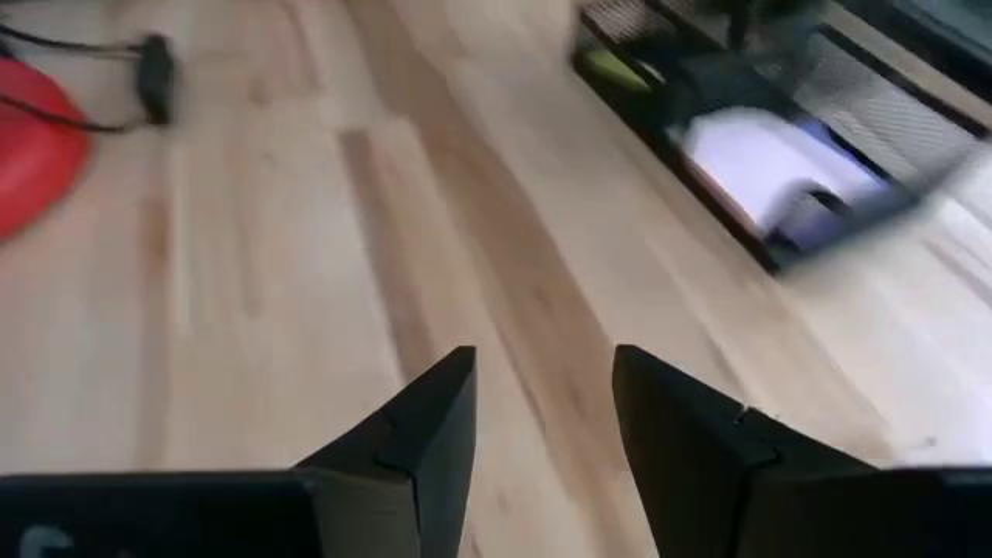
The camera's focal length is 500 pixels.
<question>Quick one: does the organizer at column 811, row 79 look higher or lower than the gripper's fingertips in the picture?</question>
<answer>Higher</answer>
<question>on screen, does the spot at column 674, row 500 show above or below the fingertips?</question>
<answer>Below</answer>
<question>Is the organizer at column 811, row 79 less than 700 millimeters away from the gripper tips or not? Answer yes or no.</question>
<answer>Yes</answer>
